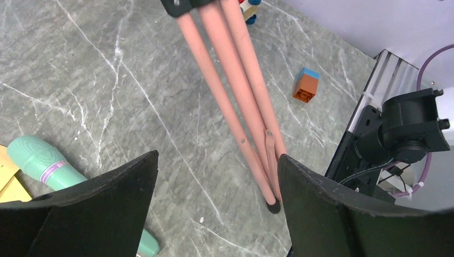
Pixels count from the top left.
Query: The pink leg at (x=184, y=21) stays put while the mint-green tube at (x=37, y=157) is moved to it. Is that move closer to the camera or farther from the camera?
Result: closer
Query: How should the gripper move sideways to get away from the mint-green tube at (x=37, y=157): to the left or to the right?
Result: right
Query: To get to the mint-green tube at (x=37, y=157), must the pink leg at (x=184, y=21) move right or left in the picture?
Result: left
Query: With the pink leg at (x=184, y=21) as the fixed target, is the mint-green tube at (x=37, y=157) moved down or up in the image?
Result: up
